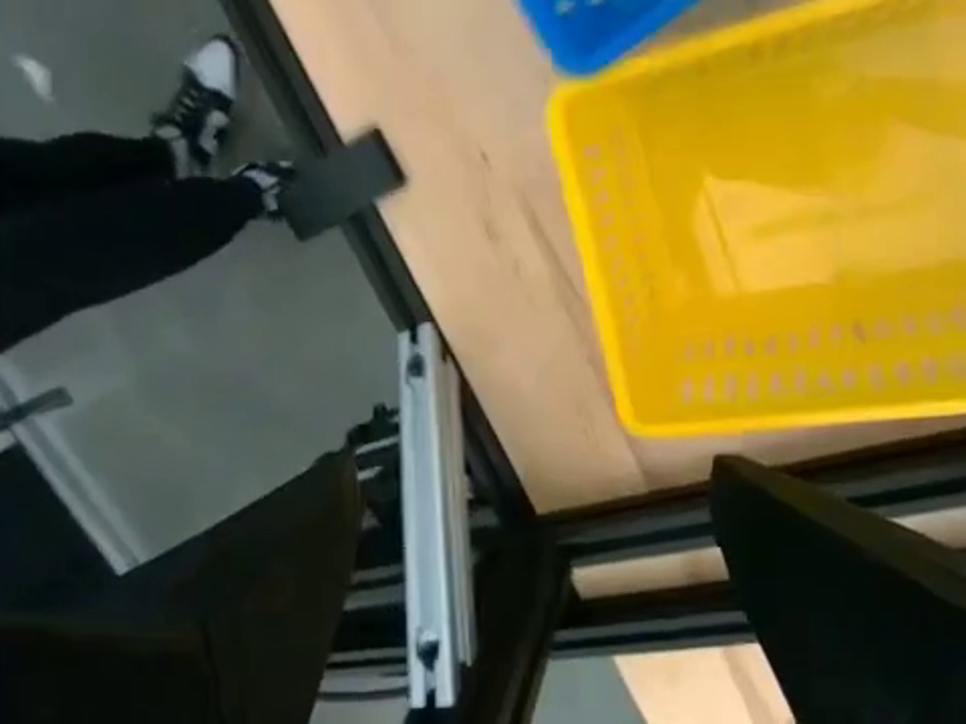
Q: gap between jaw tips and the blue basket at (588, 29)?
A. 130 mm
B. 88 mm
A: A.
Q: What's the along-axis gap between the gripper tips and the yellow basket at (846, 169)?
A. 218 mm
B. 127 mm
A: B.
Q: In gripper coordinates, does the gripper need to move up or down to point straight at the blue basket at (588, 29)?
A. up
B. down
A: A.
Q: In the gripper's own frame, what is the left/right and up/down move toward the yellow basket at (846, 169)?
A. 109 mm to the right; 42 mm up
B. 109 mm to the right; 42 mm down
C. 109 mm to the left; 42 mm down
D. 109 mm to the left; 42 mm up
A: A.
